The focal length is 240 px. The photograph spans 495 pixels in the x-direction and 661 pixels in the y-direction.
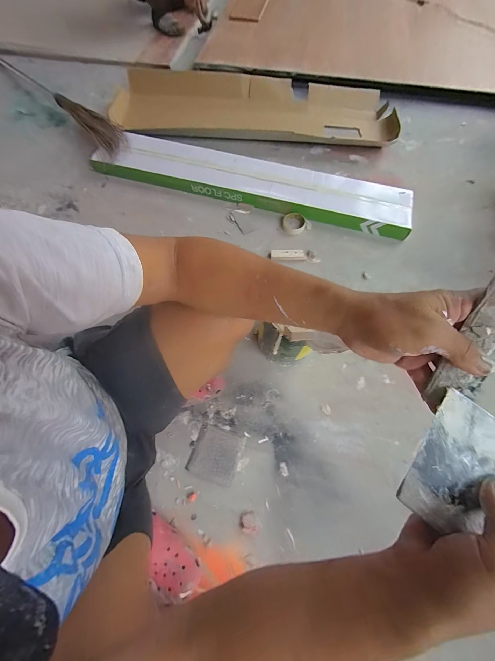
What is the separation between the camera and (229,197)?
95.2 cm

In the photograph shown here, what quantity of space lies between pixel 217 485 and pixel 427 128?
6.066 feet

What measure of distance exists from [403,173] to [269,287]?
1301mm

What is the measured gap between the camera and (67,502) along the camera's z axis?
20.8 centimetres

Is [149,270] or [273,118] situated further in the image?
[273,118]

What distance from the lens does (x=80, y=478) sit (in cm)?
23.0

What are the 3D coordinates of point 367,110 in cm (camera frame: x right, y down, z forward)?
(62.5, -114.4, 125.6)

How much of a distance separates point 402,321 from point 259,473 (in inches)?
21.77

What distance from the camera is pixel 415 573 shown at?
18.7 cm

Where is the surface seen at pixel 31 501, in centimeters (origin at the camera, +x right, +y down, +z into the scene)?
(-14.5, 11.5, 16.2)

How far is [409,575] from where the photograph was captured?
0.19 metres

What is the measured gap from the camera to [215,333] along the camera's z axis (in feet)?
1.10

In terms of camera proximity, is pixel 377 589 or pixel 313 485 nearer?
pixel 377 589

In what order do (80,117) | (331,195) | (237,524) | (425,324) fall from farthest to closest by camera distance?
(80,117) → (331,195) → (237,524) → (425,324)

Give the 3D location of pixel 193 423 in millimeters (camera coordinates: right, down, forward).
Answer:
(-143, 246, 636)

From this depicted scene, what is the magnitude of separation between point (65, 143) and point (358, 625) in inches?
67.94

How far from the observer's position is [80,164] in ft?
3.56

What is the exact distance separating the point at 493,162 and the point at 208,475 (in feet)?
5.79

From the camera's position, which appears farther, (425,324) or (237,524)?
(237,524)

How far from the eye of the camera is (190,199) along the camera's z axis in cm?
99.0

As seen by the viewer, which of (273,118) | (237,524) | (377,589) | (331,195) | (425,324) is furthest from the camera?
(273,118)

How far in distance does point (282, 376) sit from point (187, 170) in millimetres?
865

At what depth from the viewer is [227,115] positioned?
1.31 meters
